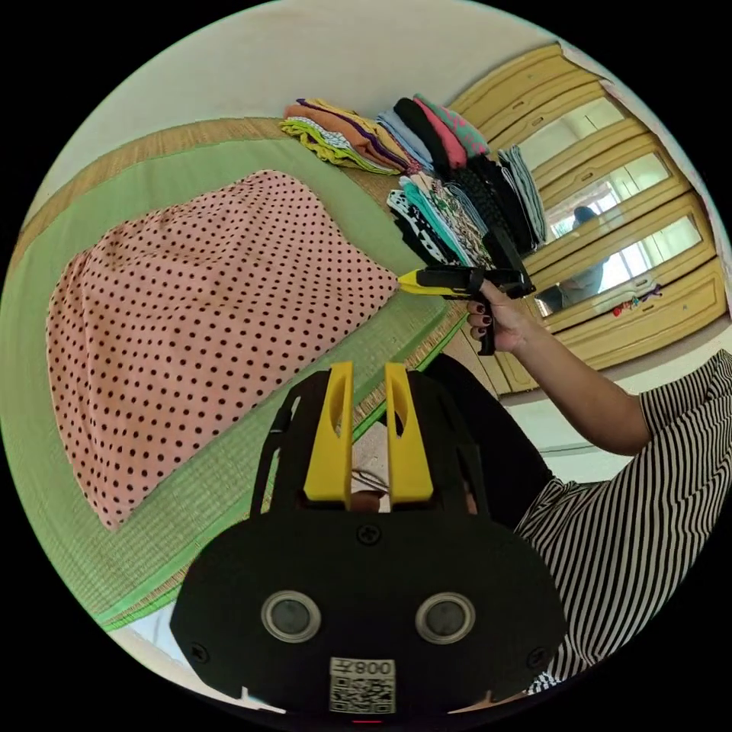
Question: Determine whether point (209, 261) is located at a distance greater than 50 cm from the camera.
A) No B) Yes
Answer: A

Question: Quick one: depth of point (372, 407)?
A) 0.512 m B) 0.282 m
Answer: B

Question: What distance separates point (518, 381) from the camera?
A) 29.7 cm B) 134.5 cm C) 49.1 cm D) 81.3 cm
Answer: B

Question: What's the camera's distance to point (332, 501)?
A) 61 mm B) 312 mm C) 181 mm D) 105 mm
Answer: A

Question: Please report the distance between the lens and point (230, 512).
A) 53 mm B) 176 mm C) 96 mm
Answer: B

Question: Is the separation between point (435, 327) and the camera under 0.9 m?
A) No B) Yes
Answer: B

